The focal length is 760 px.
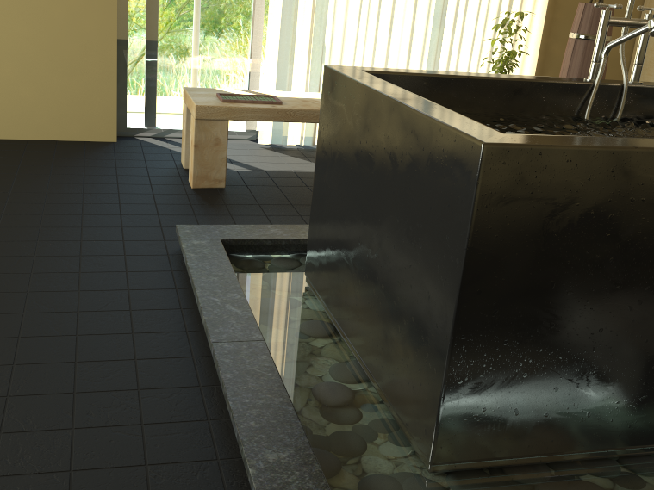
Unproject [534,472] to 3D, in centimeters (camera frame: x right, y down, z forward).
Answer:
(46, 51, 173)

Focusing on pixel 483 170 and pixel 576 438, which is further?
pixel 576 438

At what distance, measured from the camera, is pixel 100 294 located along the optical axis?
7.87 feet

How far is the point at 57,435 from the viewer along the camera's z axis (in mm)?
1683

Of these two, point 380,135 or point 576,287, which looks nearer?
point 576,287

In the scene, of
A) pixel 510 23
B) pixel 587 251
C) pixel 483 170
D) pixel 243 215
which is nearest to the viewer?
pixel 483 170

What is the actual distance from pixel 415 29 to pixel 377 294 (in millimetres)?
3007

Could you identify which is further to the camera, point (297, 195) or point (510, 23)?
point (510, 23)

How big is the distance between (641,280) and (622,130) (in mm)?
892

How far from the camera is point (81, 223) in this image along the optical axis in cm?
300

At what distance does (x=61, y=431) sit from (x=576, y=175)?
48.3 inches

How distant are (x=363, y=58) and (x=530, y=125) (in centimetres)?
239

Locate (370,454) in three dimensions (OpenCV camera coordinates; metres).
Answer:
(0.10, 0.47, 1.72)

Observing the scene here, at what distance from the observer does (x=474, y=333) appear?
1560 mm

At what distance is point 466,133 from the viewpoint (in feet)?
4.87

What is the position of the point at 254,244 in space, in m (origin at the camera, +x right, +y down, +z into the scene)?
(-0.27, 0.00, 2.80)

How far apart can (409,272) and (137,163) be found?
2550 millimetres

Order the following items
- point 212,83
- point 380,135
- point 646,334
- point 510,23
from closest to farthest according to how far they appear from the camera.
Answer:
point 646,334 → point 380,135 → point 510,23 → point 212,83

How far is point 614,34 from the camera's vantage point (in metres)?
5.01

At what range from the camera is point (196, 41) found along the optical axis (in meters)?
4.45

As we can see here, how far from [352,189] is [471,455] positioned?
2.60ft

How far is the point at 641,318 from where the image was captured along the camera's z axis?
167cm

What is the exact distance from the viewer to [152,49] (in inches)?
173
